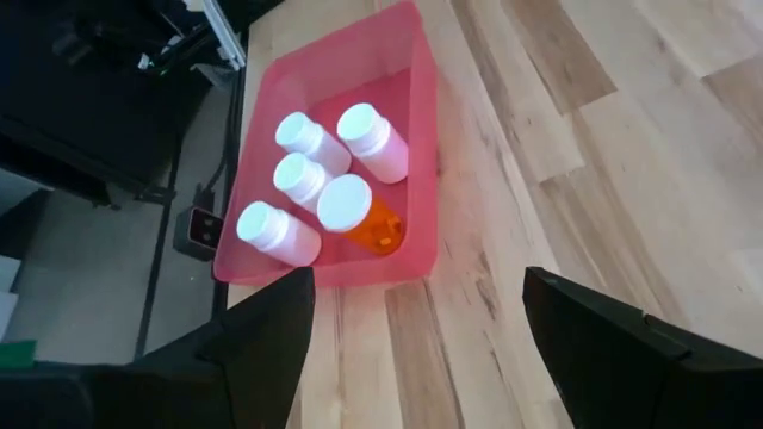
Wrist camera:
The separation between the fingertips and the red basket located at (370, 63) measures thirty-six centimetres.
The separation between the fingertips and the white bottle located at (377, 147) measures twenty-two centimetres.
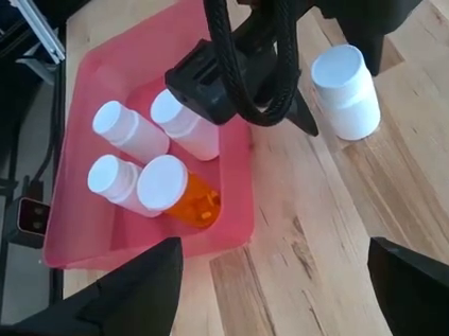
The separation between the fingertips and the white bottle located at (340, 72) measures sixteen centimetres.
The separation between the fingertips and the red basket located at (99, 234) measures thirty centimetres.
